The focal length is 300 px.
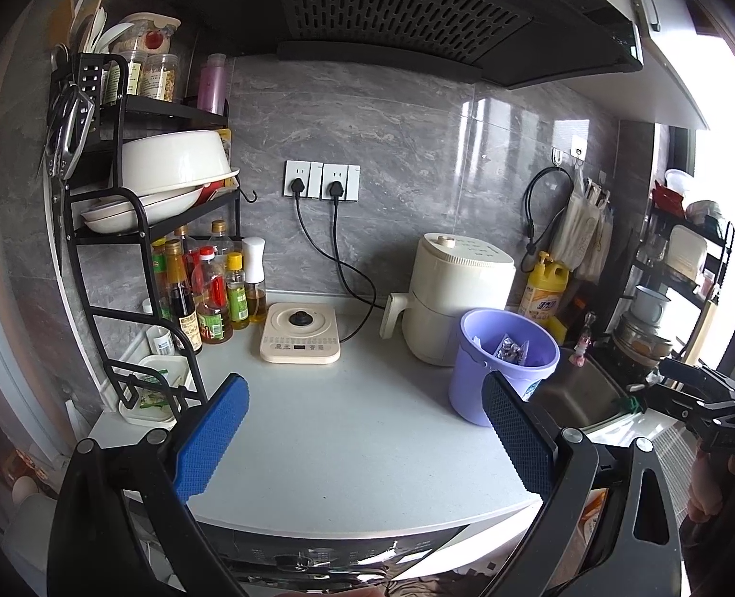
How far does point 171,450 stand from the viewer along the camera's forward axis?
0.207 feet

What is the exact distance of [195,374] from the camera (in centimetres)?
35.7

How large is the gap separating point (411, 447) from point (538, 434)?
418 mm

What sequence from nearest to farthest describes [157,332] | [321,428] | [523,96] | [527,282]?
[321,428] < [157,332] < [523,96] < [527,282]

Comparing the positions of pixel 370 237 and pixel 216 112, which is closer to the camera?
pixel 216 112

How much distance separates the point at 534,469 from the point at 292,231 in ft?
2.305

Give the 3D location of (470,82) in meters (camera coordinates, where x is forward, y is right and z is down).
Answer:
(0.534, 0.249, -0.514)

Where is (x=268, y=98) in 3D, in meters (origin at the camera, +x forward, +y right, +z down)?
(0.534, -0.226, -0.459)

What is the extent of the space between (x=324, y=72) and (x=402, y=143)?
0.255 m

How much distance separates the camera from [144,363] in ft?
1.534

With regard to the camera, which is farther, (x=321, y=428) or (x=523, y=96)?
(x=523, y=96)

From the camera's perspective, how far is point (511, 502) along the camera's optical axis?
334 millimetres

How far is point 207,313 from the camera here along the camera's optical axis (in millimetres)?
565

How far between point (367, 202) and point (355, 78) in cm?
30.8

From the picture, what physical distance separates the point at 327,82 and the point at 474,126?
0.371 m

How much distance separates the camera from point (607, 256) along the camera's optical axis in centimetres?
70.7

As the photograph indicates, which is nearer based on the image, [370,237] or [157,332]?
[157,332]

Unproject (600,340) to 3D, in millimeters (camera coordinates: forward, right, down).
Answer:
(703, 731, 135)

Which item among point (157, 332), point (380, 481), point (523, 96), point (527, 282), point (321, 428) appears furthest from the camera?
point (527, 282)

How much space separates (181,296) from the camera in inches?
19.54

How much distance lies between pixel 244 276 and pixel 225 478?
1.469 feet

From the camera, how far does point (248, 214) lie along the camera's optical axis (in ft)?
2.164

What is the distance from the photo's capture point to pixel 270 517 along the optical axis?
0.295m
